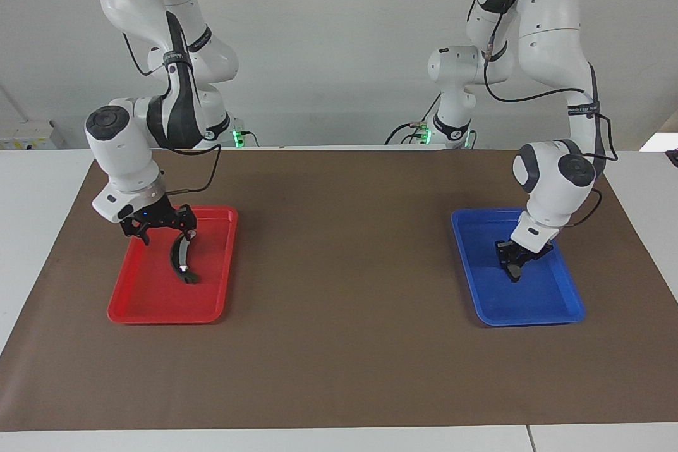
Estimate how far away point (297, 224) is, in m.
1.074
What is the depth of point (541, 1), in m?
0.742
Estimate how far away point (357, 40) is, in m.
1.607
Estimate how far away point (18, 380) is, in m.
0.823
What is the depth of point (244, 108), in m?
1.856
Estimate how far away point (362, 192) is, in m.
1.146
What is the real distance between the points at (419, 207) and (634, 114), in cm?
164.7
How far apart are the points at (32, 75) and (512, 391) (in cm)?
212.3
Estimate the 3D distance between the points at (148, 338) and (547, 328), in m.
0.923
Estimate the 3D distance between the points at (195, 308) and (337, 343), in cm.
34.6
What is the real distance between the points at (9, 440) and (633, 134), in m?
2.792
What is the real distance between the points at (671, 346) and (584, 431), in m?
0.326
